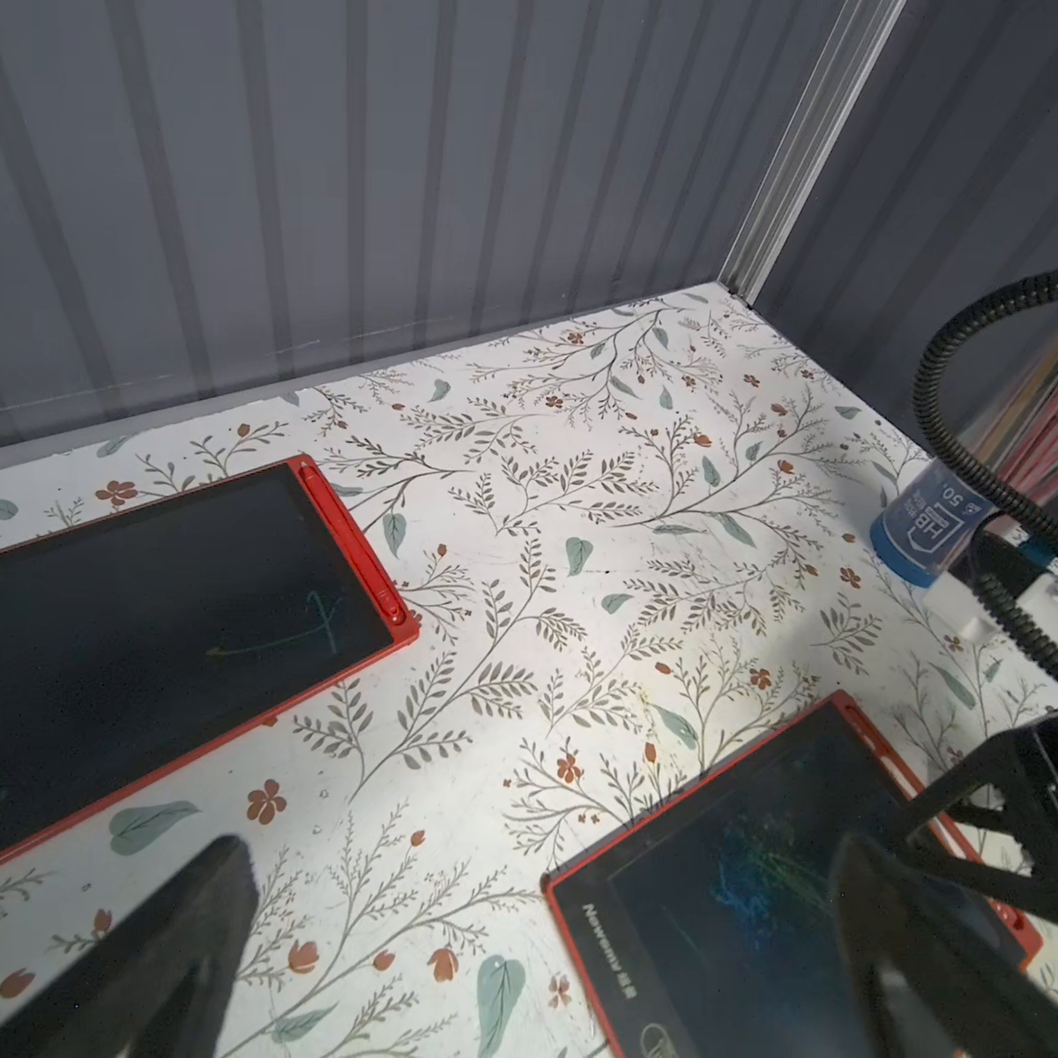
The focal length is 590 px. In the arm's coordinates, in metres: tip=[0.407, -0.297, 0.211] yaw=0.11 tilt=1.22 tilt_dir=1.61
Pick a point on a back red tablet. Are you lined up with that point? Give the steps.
Back red tablet: pixel (105, 659)
Going straight down, the gripper lands at: (439, 1007)
Offset right in the picture ≈ -0.173 m
Offset up in the picture ≈ 0.120 m
Picture right, in the arm's axes = (cos(yaw), sin(yaw)) = (cos(0.11), sin(0.11)) = (0.994, 0.110)
Picture up, in the arm's axes = (-sin(yaw), cos(yaw)) = (-0.110, 0.994)
Move = offset right × picture right + offset up × picture up = -0.173 × (0.994, 0.110) + 0.120 × (-0.110, 0.994) = (-0.185, 0.100) m
Goal = tip + move = (0.407, -0.297) + (-0.185, 0.100) = (0.222, -0.197) m
Distance to move = √((-0.185)² + 0.100²) = 0.210 m
Lined up (within 0.02 m)? 0.210 ≥ 0.02, so no
